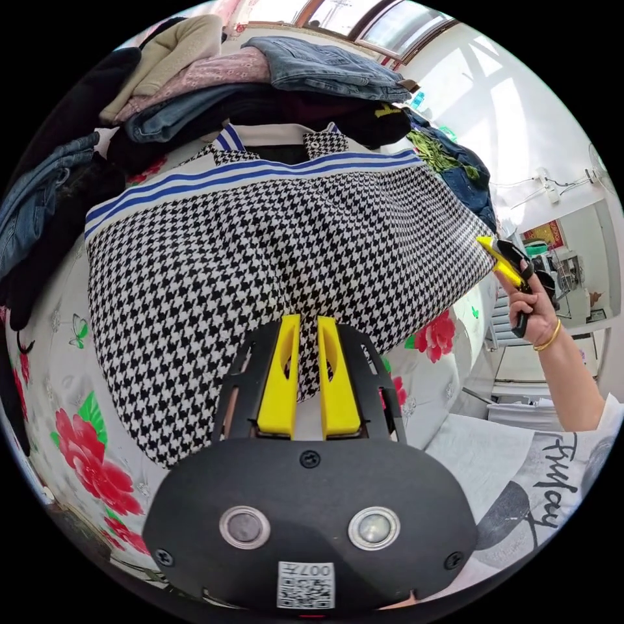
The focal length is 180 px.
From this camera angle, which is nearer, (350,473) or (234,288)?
(350,473)

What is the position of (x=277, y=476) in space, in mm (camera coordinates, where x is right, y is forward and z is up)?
(-11, 41, -46)

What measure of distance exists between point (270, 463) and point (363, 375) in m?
0.055

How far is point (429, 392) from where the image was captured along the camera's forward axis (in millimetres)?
218

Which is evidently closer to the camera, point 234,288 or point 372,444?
point 372,444

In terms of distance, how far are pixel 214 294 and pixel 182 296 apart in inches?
1.07

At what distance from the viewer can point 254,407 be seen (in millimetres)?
66

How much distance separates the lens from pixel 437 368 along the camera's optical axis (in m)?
0.230

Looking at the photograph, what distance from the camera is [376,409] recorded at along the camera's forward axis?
67 millimetres

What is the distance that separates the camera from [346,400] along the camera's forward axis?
70 mm

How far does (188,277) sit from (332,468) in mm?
151

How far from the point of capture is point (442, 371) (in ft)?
0.769

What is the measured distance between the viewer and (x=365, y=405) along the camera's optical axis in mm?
68

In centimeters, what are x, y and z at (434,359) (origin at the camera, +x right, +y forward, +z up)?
(17.8, 23.1, -6.1)

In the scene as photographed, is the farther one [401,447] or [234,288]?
[234,288]

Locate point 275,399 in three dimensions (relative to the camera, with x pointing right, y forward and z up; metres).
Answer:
(-0.016, 0.070, -0.034)

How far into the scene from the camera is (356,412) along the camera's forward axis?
0.216 ft

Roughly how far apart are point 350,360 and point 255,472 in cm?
6.5

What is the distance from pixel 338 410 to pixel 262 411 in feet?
0.098

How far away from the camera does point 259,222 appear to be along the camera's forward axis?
0.142 meters
